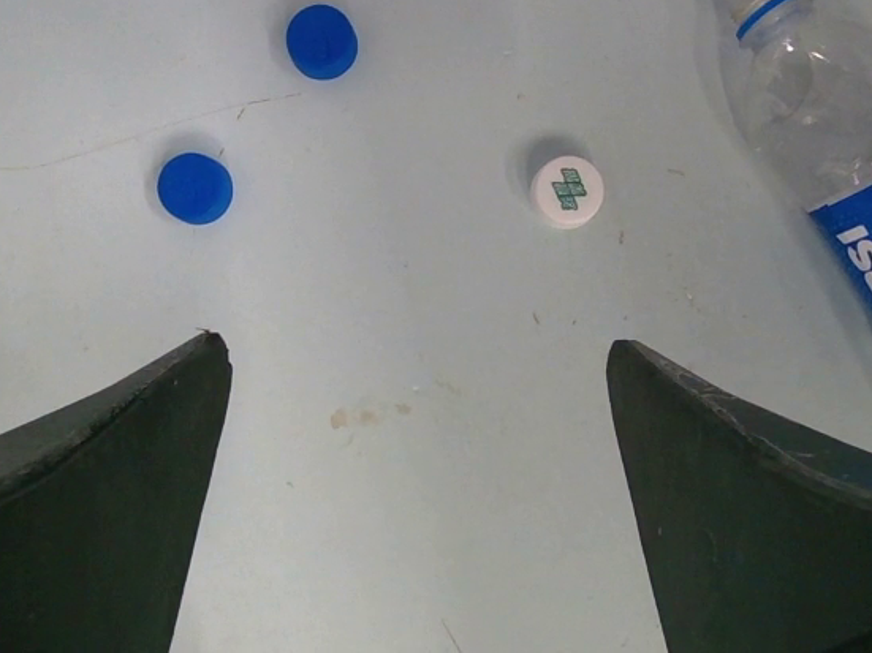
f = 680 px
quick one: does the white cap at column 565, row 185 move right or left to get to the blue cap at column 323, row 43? left
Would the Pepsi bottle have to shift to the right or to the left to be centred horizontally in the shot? left
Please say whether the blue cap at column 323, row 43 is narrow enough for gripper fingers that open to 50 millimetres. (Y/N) Y
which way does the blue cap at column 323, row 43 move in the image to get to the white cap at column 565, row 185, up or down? down
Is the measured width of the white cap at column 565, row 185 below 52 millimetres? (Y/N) Y
